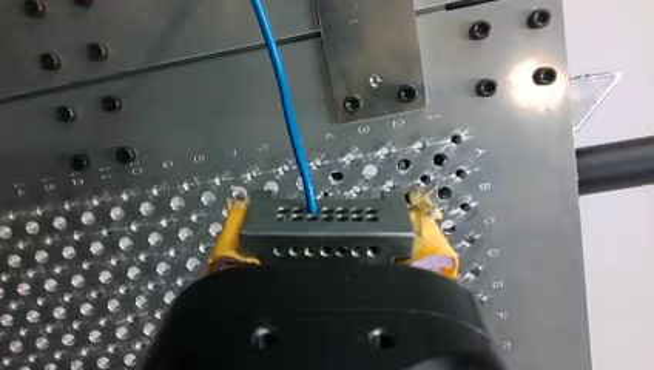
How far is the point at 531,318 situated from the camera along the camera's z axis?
0.30m

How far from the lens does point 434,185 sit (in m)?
0.29

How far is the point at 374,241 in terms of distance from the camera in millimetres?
110

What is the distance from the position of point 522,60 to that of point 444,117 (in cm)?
5.3

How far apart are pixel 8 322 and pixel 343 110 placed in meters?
0.27

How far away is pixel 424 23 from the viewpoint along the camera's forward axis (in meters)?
0.27

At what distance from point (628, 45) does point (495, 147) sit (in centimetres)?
10.4

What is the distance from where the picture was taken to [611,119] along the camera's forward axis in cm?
29.5

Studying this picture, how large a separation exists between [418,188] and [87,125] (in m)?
0.21

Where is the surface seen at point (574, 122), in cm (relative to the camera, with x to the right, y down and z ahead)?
(14.8, -4.5, 28.1)

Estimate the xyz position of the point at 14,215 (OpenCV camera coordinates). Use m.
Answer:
(-0.206, 0.011, 0.305)

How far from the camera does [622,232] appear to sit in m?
0.32

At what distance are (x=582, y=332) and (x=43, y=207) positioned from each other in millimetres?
357

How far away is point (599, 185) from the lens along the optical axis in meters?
0.30

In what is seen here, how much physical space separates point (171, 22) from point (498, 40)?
19.3 cm

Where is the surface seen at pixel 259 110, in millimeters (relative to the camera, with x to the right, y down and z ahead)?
(-42, -53, 279)

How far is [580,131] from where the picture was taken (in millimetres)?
296

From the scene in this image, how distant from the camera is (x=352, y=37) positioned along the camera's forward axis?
0.28 m
